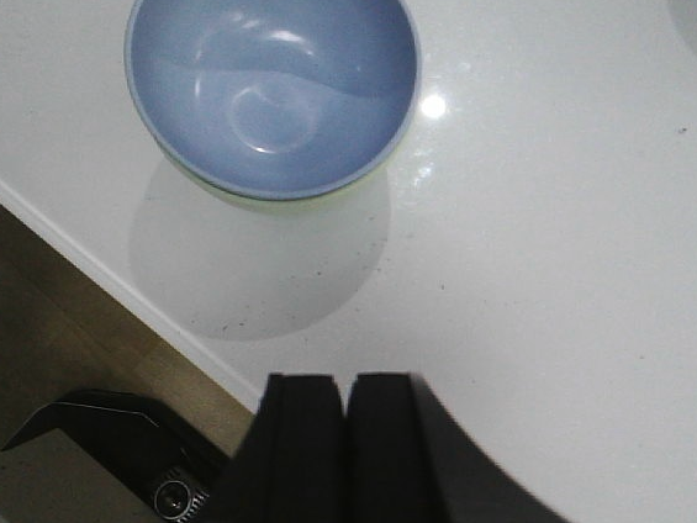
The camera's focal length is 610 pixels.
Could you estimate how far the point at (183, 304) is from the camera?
Approx. 31.7 cm.
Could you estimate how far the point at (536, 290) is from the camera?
Approx. 32.3 cm.
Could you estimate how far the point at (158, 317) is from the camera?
Approx. 31.6 cm.
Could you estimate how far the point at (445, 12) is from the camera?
Approx. 37.7 cm.
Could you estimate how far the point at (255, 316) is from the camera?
Approx. 31.6 cm.
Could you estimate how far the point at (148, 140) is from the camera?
Approx. 34.6 cm.
